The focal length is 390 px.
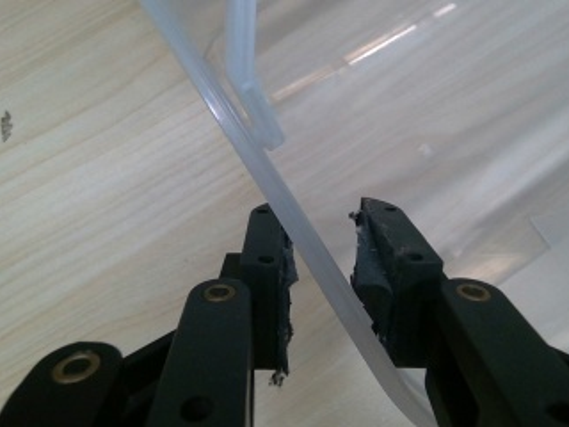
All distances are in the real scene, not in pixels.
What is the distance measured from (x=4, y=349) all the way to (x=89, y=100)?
0.124 metres

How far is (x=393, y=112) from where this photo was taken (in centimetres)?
18.8

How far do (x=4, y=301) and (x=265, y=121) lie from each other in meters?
0.149

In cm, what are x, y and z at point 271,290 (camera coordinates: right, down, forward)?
(-0.3, 1.6, 8.1)

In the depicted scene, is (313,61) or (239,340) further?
(313,61)

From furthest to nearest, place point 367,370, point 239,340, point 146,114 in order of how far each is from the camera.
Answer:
point 146,114, point 367,370, point 239,340

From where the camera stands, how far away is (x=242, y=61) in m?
0.194

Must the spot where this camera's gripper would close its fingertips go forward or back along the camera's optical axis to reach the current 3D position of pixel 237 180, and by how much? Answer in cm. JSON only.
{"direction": "forward", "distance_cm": 7.1}

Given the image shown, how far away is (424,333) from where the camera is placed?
0.080m

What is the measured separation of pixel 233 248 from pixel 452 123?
12.1 cm

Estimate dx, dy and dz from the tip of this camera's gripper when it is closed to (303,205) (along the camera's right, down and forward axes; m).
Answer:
(-0.002, -0.011, 0.069)

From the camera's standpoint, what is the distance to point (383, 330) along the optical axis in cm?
8.5

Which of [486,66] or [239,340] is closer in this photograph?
[239,340]

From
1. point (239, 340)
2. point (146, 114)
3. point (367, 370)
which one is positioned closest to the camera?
point (239, 340)

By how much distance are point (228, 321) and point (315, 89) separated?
14.9 cm

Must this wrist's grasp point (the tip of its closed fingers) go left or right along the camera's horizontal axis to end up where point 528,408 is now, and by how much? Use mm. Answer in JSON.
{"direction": "right", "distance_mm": 20}

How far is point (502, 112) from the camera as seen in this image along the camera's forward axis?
0.607ft

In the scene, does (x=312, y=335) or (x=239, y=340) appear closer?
(x=239, y=340)

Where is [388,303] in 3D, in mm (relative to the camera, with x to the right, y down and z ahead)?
(22, 19, 83)

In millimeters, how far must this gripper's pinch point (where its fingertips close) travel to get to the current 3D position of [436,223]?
90

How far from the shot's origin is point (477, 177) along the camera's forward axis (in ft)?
0.597

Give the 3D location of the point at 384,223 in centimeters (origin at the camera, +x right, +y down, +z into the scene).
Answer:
(2.5, 0.2, 9.7)

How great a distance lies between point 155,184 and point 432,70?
0.147 metres

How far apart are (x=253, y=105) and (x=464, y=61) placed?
0.108 m

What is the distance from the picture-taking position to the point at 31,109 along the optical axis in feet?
0.639

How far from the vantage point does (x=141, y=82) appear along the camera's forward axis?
195 millimetres

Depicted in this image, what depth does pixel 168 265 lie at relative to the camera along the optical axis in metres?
0.180
